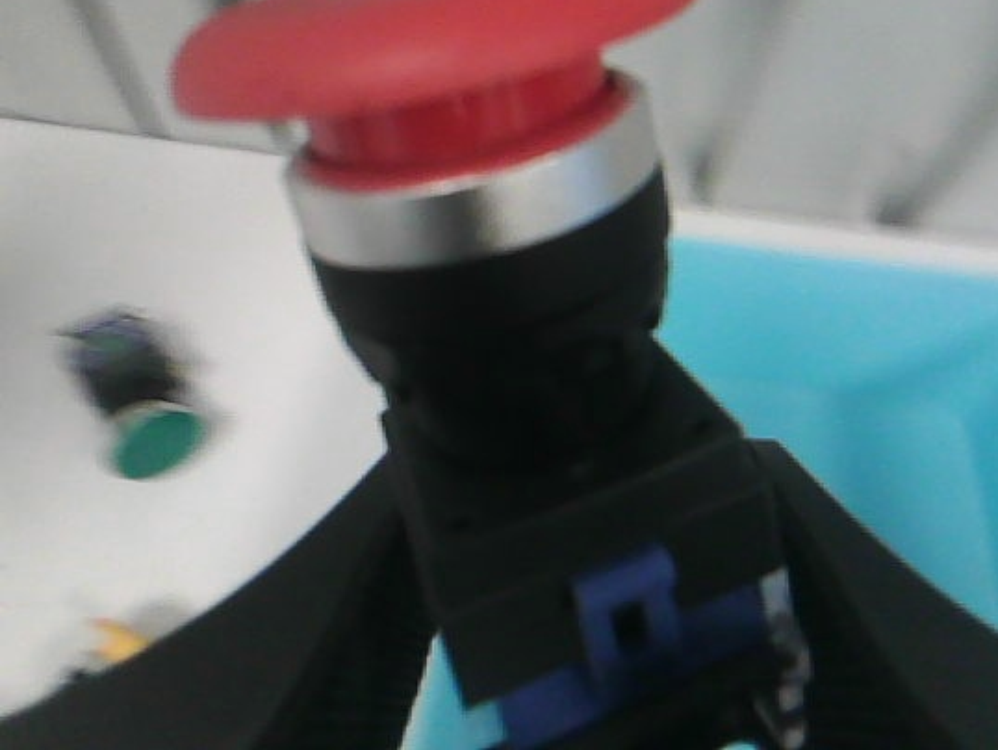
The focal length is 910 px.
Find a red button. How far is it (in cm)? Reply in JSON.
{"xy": [442, 64], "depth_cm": 7.0}
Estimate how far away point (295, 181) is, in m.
0.082
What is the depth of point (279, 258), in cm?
48.8
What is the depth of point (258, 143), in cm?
53.1
